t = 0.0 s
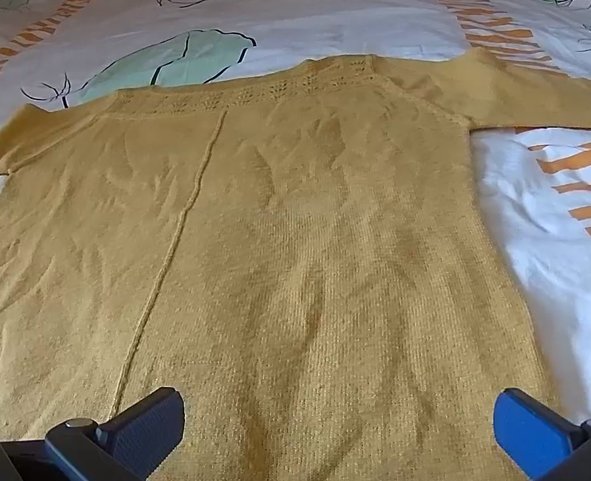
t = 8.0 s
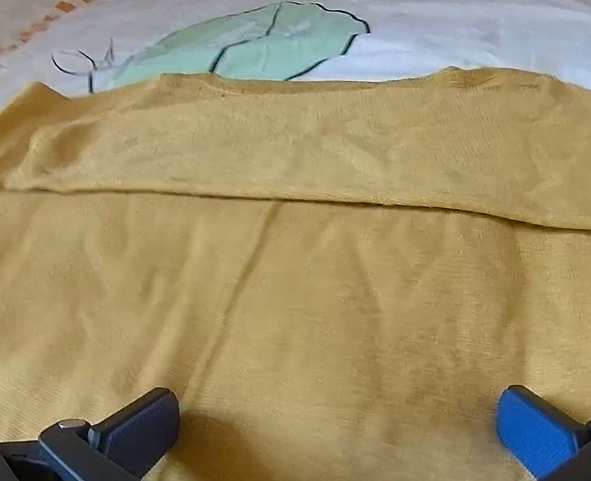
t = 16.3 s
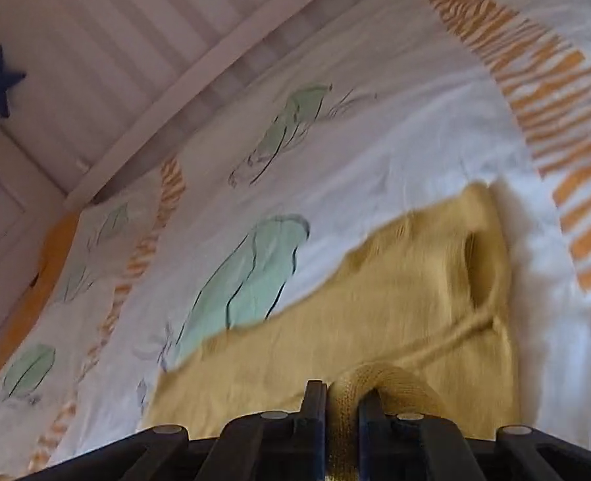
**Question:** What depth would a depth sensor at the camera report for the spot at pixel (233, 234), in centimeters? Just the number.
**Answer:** 78.8

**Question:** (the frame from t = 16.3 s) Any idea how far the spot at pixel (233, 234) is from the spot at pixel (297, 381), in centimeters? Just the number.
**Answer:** 43.8

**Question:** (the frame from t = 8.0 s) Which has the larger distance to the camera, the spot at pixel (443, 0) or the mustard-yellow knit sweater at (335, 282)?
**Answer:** spot at pixel (443, 0)

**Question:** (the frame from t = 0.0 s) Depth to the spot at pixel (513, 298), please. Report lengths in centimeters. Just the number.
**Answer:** 22.7

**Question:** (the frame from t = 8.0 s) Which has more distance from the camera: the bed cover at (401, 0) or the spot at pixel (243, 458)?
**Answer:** bed cover at (401, 0)

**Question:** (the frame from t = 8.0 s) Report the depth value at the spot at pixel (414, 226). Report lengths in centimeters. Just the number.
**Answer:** 19.6

